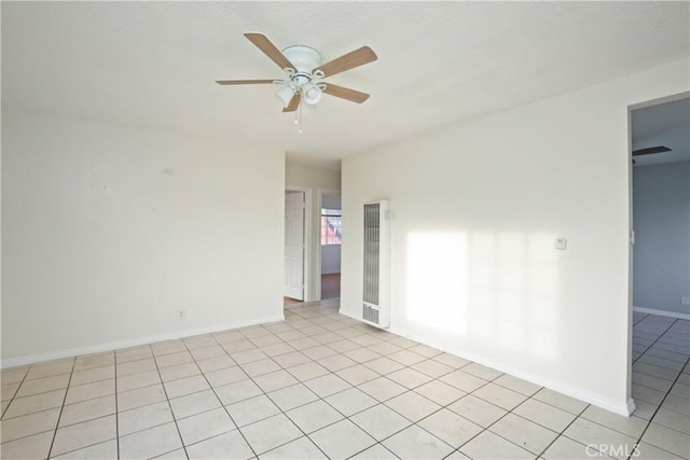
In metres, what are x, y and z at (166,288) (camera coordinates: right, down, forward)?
(-2.17, 0.71, 3.87)

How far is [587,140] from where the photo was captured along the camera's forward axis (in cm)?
253

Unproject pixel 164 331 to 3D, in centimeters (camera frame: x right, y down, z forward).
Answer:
(-218, 123, 385)

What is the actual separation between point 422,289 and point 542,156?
1894 millimetres

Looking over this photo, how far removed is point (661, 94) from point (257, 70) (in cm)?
285

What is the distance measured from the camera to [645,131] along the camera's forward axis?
360cm

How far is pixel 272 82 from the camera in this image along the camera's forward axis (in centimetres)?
200

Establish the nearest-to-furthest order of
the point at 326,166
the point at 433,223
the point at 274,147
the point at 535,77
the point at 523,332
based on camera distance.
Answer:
1. the point at 535,77
2. the point at 523,332
3. the point at 433,223
4. the point at 274,147
5. the point at 326,166

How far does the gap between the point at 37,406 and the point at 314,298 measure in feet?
13.0

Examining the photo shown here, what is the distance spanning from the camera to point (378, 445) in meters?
1.99

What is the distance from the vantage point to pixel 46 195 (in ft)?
10.6

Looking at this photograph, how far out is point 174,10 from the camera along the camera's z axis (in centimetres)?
168

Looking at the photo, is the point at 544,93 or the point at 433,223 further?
the point at 433,223

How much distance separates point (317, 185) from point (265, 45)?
14.3 ft

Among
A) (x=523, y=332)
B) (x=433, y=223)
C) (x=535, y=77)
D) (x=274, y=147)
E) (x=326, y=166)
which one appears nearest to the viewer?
(x=535, y=77)

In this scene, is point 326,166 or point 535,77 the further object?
point 326,166

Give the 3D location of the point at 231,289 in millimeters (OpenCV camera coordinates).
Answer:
(-1546, 806, 4324)

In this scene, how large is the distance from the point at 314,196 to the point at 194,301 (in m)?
2.76

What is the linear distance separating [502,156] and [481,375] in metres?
2.08

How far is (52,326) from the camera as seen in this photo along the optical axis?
326 cm

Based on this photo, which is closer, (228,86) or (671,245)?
(228,86)

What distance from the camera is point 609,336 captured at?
2422 millimetres

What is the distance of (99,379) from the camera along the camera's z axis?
9.32 feet
